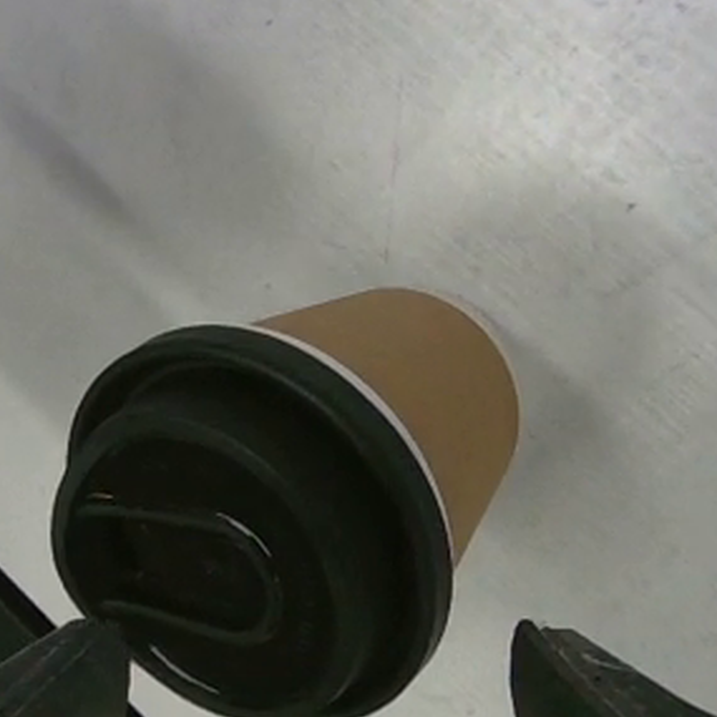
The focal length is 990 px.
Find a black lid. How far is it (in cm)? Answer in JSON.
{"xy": [252, 524], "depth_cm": 18.2}
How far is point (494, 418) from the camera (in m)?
0.242
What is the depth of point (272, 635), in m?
0.190
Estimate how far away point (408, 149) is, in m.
0.255
